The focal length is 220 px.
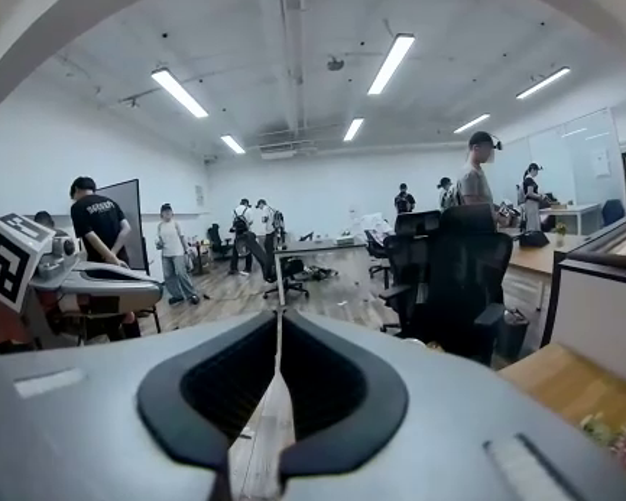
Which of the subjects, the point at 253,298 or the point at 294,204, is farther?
the point at 294,204

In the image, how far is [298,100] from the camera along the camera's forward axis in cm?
373.5

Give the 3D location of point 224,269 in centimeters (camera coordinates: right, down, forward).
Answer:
(-222.0, 52.3, 531.5)

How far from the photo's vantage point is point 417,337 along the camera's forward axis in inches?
50.50

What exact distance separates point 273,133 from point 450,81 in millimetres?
4336

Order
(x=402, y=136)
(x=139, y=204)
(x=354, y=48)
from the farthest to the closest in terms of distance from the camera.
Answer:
(x=402, y=136) > (x=354, y=48) > (x=139, y=204)

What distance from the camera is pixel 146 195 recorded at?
3.317m

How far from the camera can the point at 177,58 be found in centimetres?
185.7

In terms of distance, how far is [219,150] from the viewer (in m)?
5.160

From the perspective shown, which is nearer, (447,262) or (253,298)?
(447,262)

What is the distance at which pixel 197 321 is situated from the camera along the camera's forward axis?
2.637m

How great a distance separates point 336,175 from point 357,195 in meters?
0.797

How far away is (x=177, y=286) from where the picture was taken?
323.6cm

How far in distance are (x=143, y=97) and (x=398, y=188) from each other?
20.081 feet

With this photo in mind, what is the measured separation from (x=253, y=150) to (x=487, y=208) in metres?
5.788

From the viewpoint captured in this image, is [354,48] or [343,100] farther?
[343,100]

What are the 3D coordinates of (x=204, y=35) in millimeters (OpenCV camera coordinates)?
(-1250, -2552, 1640)

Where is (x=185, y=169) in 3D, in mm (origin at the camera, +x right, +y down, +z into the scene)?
(-3191, -1973, 4662)

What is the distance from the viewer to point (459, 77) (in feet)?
10.871

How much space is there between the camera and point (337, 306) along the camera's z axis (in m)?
2.829

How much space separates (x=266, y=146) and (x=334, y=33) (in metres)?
3.357

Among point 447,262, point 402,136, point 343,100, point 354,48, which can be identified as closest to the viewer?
point 447,262

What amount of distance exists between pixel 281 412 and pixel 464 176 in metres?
2.280
